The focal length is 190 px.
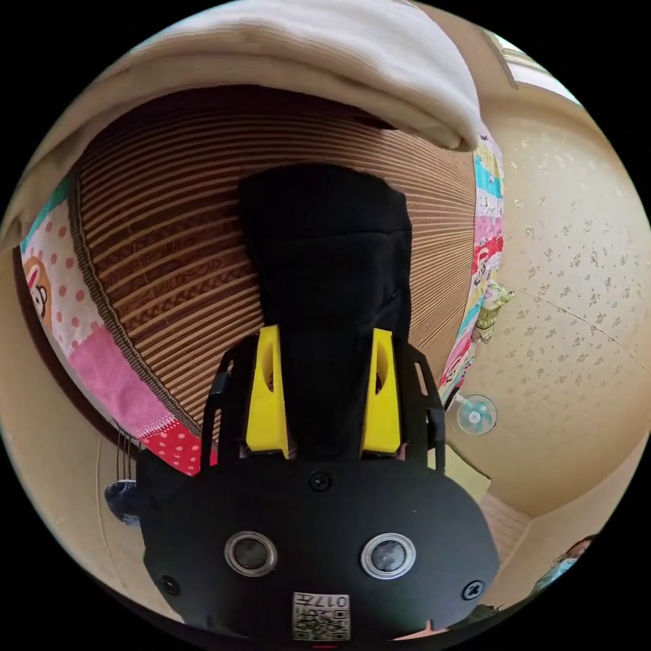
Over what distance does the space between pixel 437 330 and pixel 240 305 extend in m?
0.49

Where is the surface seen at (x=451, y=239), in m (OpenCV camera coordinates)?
(0.287, -0.214, 0.358)

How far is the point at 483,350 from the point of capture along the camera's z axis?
119.8 cm

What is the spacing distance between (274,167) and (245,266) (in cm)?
9.2

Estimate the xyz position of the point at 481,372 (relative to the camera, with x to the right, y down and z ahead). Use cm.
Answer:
(128.7, 33.6, 128.0)

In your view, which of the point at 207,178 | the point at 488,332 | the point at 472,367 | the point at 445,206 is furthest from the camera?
the point at 472,367

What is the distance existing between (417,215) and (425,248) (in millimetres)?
67

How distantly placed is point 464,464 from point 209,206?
9.822 feet

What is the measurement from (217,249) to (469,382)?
6.375 feet

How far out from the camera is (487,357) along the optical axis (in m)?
1.19

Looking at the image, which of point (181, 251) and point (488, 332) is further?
point (488, 332)

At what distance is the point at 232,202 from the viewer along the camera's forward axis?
0.12 metres

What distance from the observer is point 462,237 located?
1.311ft

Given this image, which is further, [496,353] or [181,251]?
[496,353]

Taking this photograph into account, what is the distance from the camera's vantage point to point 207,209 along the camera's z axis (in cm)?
10.8

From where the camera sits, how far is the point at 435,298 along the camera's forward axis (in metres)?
0.39

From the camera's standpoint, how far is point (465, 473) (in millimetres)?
1612

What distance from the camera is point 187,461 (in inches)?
6.42

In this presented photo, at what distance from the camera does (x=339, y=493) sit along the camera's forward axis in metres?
0.04

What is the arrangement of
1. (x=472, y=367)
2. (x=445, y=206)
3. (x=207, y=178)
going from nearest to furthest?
(x=207, y=178)
(x=445, y=206)
(x=472, y=367)

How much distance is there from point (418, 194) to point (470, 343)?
118.3 cm

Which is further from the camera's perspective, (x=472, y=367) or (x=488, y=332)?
(x=472, y=367)

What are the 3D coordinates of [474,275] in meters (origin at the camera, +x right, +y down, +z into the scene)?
(0.540, -0.208, 0.564)
